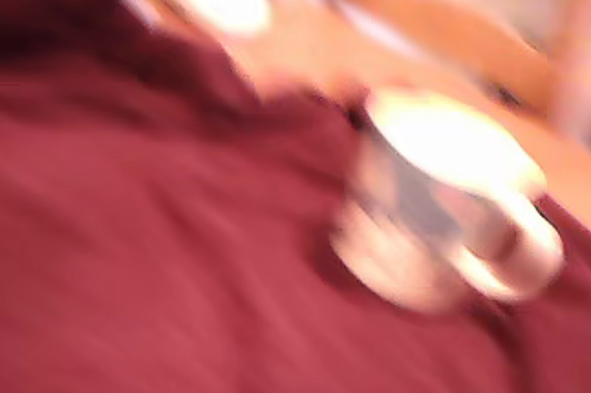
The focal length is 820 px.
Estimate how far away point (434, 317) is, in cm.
42.4
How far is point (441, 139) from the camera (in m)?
0.454
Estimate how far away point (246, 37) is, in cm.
70.8
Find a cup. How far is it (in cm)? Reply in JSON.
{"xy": [440, 214], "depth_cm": 40.7}
